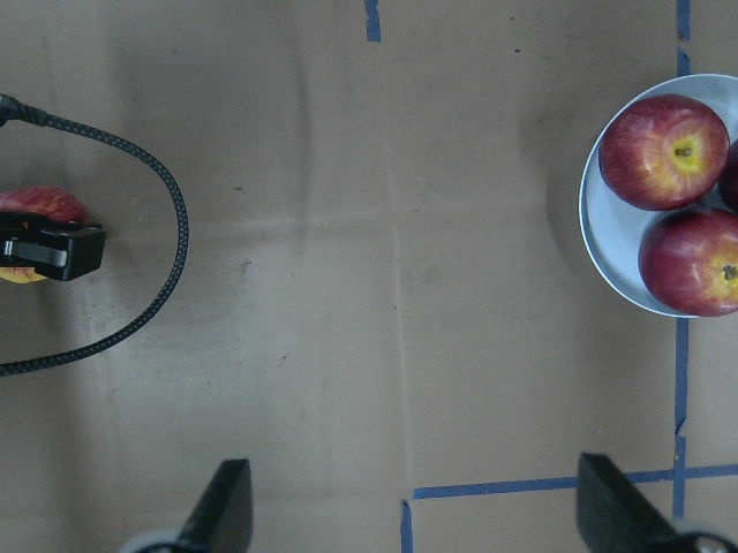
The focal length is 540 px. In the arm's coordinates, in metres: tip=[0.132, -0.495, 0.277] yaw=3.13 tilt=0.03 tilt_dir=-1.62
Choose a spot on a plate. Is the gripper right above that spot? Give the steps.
Plate: pixel (599, 219)
Going straight down, the gripper lands at: (386, 320)
Offset right in the picture ≈ 0.166 m
Offset up in the picture ≈ 0.078 m
Picture right, in the arm's axes = (cos(yaw), sin(yaw)) = (cos(3.13), sin(3.13)) = (-1.000, 0.012)
Picture up, in the arm's axes = (-sin(yaw), cos(yaw)) = (-0.012, -1.000)
Move = offset right * picture right + offset up * picture up = 0.166 * (-1.000, 0.012) + 0.078 * (-0.012, -1.000) = (-0.167, -0.076) m
Target = tip + move = (0.132, -0.495) + (-0.167, -0.076) = (-0.035, -0.571) m
Distance to move = sqrt((-0.167)^2 + (-0.076)^2) = 0.183 m
Lined up (within 0.02 m)? 0.183 >= 0.02, so no
